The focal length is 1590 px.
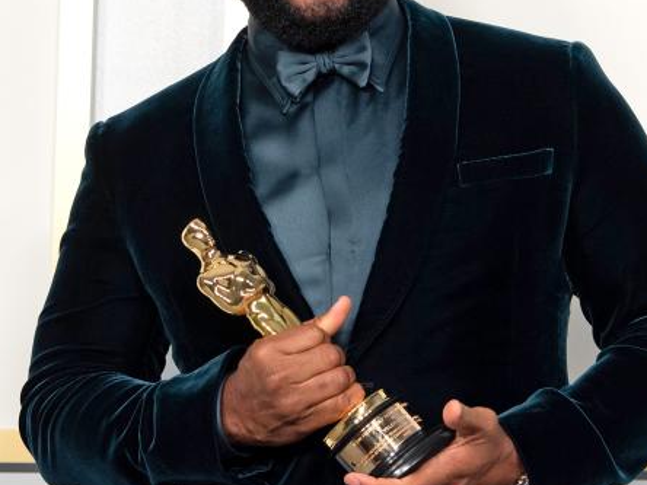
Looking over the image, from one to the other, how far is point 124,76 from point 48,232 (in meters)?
0.27

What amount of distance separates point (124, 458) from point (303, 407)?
10.5 inches

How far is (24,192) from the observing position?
2.44 metres

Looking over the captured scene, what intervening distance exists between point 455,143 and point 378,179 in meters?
0.09

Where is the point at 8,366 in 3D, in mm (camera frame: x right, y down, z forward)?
(-479, 188, 2431)

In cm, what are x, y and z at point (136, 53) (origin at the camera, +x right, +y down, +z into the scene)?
(-29, -29, 246)

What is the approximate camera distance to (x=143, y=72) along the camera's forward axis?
8.05 feet

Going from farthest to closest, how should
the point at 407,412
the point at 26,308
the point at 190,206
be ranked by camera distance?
the point at 26,308 → the point at 190,206 → the point at 407,412

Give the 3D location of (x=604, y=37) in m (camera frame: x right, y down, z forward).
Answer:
(0.43, -0.31, 2.40)

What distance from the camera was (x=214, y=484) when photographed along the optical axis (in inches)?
62.6

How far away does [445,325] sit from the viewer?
1593mm

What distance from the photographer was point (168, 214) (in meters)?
1.74

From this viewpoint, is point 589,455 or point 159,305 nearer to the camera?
point 589,455

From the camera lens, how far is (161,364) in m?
1.90

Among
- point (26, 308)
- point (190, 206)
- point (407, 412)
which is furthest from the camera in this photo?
point (26, 308)

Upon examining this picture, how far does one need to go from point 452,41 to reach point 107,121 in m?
0.43

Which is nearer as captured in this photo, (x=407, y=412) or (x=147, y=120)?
(x=407, y=412)

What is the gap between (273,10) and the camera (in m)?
1.71

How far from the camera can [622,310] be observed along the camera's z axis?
1618 millimetres

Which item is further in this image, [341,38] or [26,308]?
[26,308]

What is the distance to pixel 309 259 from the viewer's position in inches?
64.0

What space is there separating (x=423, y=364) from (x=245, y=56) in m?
0.45

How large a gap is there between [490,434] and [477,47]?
19.0 inches
